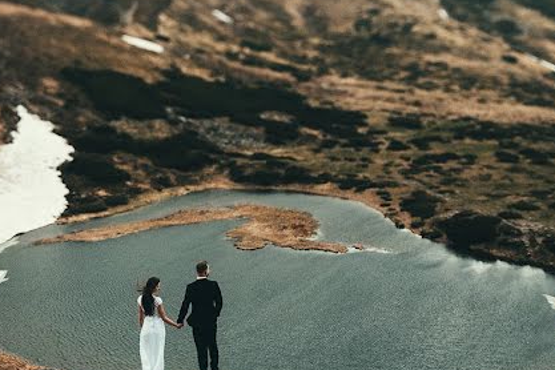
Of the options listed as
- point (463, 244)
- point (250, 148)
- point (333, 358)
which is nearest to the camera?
point (333, 358)

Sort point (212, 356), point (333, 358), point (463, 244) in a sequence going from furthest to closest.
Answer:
point (463, 244) → point (333, 358) → point (212, 356)

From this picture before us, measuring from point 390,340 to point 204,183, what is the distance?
37.1 metres

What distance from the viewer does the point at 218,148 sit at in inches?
3067

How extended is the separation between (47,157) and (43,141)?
12.2 ft

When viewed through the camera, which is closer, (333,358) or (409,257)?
(333,358)

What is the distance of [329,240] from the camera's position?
5032 centimetres

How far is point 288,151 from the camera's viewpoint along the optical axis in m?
79.7

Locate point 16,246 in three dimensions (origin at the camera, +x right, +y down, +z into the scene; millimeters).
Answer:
(-17885, 4279, 49581)

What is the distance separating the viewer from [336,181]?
67.2 metres

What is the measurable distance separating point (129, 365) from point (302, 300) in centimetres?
1138

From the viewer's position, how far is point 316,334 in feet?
111

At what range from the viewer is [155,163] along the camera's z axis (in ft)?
233

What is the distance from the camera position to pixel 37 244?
1966 inches

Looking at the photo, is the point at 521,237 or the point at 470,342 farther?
the point at 521,237

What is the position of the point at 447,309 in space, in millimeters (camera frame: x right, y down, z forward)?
(8025, 5849, 37344)

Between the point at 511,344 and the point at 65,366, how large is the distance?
61.1 ft

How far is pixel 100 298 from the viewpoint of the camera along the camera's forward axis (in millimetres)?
38251

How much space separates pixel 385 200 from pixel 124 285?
2646 cm

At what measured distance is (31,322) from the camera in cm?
3512

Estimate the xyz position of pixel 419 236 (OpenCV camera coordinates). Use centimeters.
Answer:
(926, 326, 5074)

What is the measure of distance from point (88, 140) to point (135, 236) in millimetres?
24681

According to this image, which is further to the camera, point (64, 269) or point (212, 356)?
point (64, 269)
